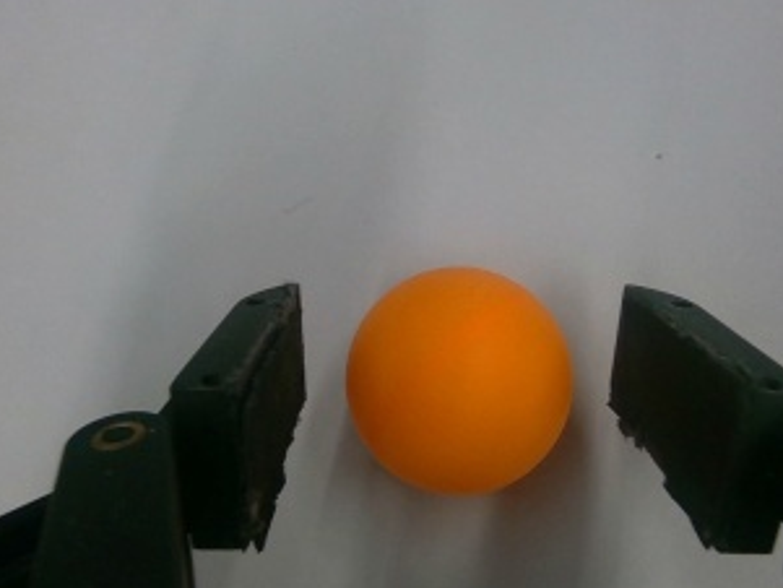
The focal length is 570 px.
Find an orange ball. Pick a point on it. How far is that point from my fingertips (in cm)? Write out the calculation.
Where the fingertips would meet: pixel (459, 326), depth: about 11.4 cm
Orange ball: pixel (459, 378), depth: about 9.1 cm
Ahead = object depth - fingertip depth = 9.1 - 11.4 = -2.3 cm
Right of the fingertips: about -0.2 cm
Down from the fingertips: about 0.7 cm
Straight-line distance = sqrt(ahead^2 + right^2 + down^2) = sqrt((-2.3)^2 + (-0.2)^2 + 0.7^2) = 2.4 cm
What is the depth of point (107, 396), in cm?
14.3
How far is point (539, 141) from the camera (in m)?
0.146
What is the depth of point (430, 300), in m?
0.098
